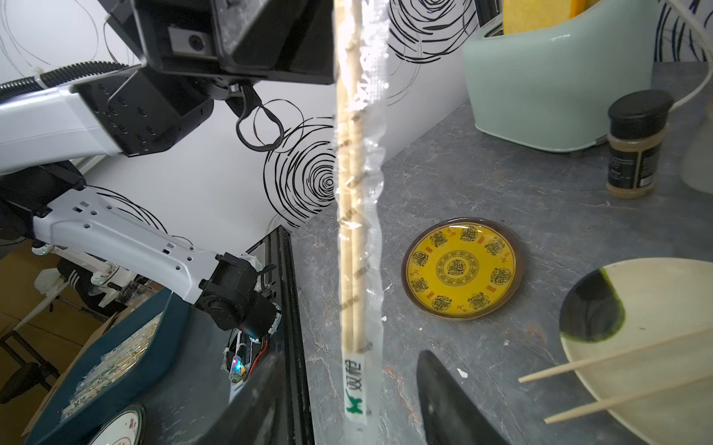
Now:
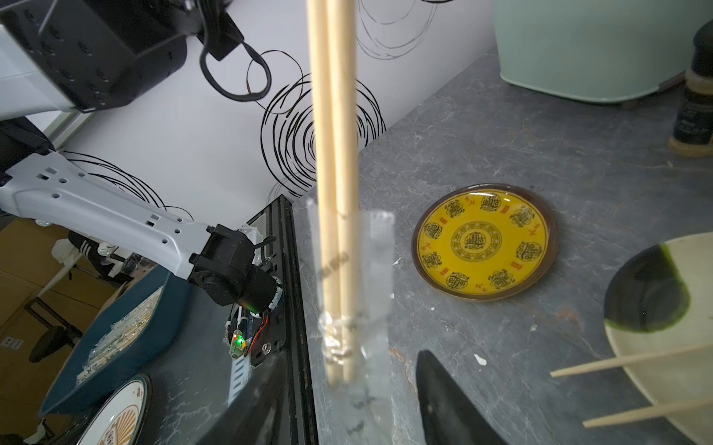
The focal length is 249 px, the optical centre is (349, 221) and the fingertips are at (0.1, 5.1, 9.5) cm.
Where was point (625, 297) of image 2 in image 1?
[574, 314]
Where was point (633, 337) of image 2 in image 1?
[582, 347]
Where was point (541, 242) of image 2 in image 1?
[510, 268]
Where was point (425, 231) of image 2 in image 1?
[413, 259]
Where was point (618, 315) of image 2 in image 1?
[570, 329]
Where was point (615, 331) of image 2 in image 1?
[568, 342]
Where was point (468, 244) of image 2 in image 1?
[450, 270]
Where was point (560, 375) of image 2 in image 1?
[526, 381]
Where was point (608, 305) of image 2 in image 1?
[562, 321]
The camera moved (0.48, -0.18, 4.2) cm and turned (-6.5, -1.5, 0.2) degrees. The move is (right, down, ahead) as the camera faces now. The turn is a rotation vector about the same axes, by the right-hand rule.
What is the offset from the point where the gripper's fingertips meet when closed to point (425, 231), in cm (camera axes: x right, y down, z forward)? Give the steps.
Same point in image 1: (413, 259)
Lens distortion: small
Corrected for the turn = (413, 259) rotated by (6.5, 1.5, -0.2) degrees = (419, 230)
Disparity in x = 419 − 425 = -6 px, too small to triangulate
Depth ≈ 33.9 cm
Right of the camera = (x − centre x) × depth / focal length = (425 − 349) × 33.9 / 249 = 10.3 cm
Down from the camera = (y − centre y) × depth / focal length = (231 − 221) × 33.9 / 249 = 1.4 cm
Offset = (right, down, depth) − fingertips = (10.3, 1.4, 33.9) − (0.1, 5.1, 9.5) = (10.2, -3.7, 24.4) cm
Between the fingers? no
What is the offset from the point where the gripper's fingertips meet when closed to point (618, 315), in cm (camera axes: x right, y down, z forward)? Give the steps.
Same point in image 1: (570, 329)
Lens distortion: small
Corrected for the turn = (570, 329) rotated by (6.5, 1.5, -0.2) degrees = (573, 298)
Disparity in x = 573 − 618 = -45 px
Pixels from centre = 573 − 349 = 224 px
Depth = (focal length × move right − pixels from centre × move ahead) / disparity = (249 × 0.48 − 224 × 4.2) / (-45) = (119.52 − 940.8) / (-45) = -821.28 / (-45) = 18.3 cm
Right of the camera ≈ 19.8 cm
Down from the camera ≈ 6.4 cm
Offset = (right, down, depth) − fingertips = (19.8, 6.4, 18.3) − (0.1, 5.1, 9.5) = (19.7, 1.3, 8.8) cm
Between the fingers? no
